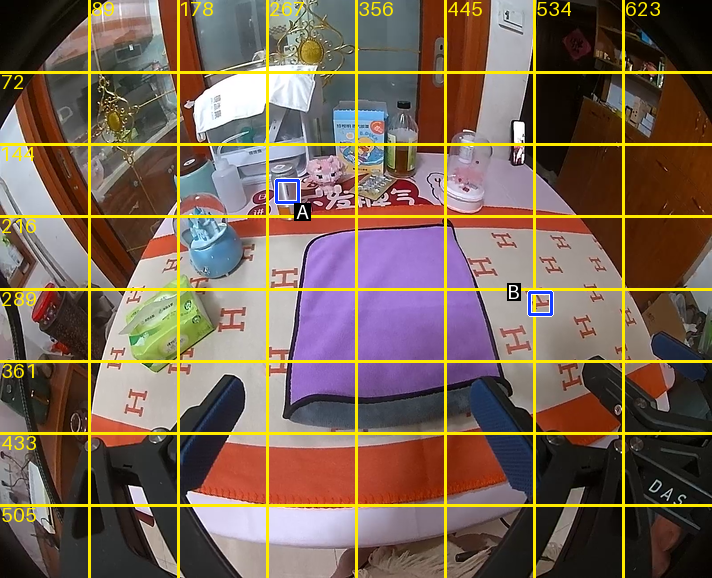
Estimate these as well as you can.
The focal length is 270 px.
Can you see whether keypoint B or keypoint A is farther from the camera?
keypoint A
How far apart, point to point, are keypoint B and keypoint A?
51.6 cm
